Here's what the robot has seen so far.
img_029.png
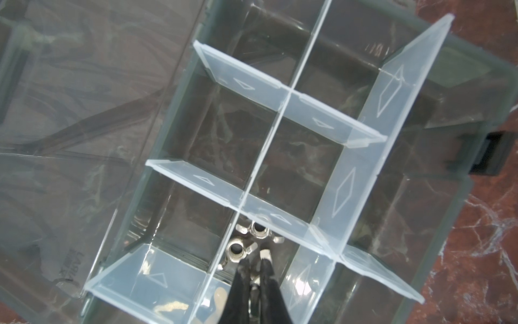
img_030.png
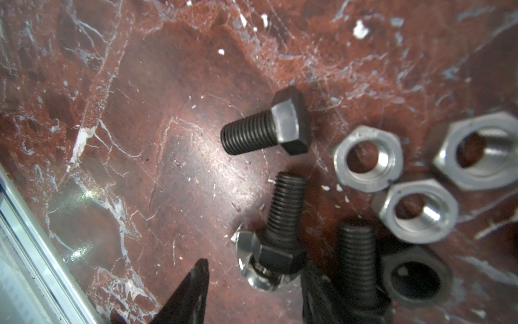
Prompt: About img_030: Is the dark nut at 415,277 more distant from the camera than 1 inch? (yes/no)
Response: Yes.

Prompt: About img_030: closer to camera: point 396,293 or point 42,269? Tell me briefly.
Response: Point 396,293 is in front.

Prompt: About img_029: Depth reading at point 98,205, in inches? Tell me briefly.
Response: About 6.7 inches.

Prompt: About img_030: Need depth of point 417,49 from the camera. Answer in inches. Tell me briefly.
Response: About 2.9 inches from the camera.

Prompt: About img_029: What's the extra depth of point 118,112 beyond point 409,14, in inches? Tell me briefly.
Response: Around 2.1 inches deeper.

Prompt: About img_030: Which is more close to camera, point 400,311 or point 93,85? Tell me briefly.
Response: Point 400,311, it seems.

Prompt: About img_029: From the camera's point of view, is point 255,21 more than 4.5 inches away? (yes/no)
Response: Yes.

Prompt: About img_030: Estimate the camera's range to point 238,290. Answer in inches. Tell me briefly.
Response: 4.8 inches or so.

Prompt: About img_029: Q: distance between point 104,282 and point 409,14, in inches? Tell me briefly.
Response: About 9.6 inches, straight-line.

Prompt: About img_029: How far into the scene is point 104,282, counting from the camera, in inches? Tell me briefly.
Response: Approximately 4.4 inches.

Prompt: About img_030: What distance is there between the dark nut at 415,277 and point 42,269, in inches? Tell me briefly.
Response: Just about 12.7 inches.

